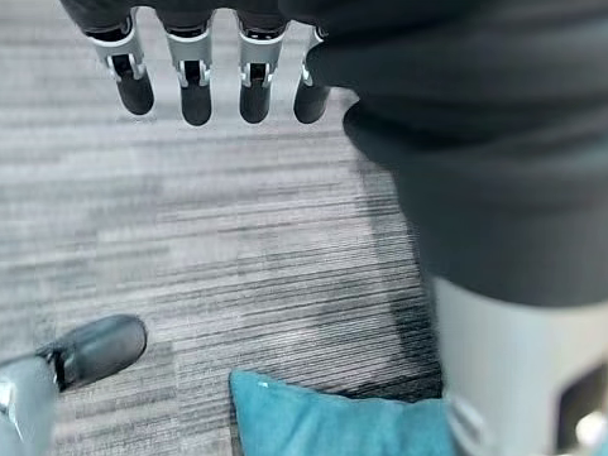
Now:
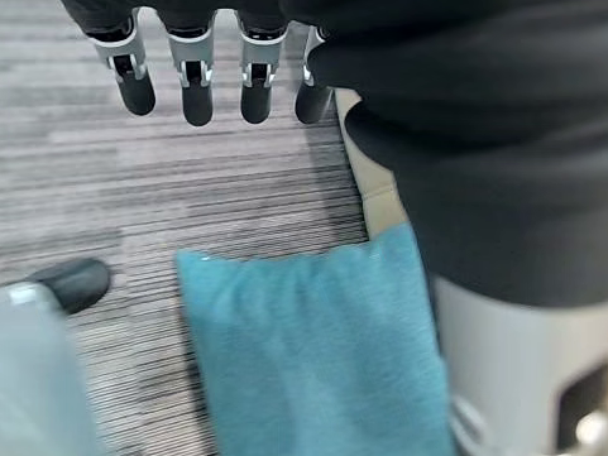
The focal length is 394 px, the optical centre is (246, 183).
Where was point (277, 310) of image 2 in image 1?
out of view
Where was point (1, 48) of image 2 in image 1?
[50, 136]
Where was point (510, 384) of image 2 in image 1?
on the gripper
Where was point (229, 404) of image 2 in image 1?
out of view
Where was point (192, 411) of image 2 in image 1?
out of view
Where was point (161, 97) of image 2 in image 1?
[213, 187]
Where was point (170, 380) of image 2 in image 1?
out of view
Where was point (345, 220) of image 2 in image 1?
[412, 327]
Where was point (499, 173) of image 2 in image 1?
on the gripper
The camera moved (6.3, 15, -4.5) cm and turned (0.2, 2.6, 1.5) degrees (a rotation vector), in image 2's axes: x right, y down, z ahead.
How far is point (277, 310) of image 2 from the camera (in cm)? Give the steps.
Same point in image 1: out of view, so can't triangulate
Depth by eye: about 41.2 cm
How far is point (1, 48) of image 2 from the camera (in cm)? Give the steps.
Same point in image 1: (50, 136)
Lens distortion: small
Corrected for the turn = (50, 136) rotated by (-0.2, -2.6, -1.5) degrees = (26, 142)
Shift in y = 142 - 48 = 94 px
Pixels from centre = 142 - 183 = -41 px
Depth = (focal length * move down - pixels from centre * move ahead) / shift = (394 * 15 - (-41) * (-4.5)) / 94 = (5910 - 184.5) / 94 = 5725.5 / 94 = 60.9 cm
